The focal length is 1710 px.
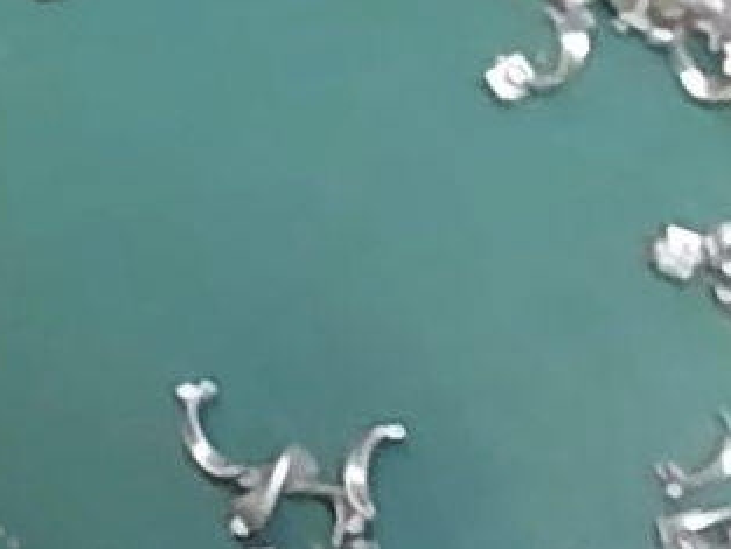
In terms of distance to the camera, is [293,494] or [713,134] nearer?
[293,494]

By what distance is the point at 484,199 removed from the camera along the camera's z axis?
12.99 inches

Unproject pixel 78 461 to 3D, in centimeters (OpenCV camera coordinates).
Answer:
(-5.2, 3.4, 30.7)

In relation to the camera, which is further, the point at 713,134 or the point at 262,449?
the point at 713,134

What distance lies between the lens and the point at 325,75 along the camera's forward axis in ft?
1.10

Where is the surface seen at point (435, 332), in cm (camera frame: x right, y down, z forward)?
(1.3, 1.1, 32.0)

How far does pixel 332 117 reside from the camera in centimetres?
33.2

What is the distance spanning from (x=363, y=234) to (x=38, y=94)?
6.8cm

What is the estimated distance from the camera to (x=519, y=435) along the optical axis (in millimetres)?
317

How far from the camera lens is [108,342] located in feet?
1.03

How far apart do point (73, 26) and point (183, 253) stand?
0.170ft

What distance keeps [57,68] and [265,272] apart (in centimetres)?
5.8

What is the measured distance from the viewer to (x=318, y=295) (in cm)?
31.9

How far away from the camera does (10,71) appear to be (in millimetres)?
329

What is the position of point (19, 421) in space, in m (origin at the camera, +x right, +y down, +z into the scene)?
(-0.063, 0.027, 0.308)

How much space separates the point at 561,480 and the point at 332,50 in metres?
0.09

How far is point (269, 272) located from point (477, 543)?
63 mm

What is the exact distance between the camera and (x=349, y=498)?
0.31 metres

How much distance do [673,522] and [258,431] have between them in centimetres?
7.7

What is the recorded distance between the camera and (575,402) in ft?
1.05
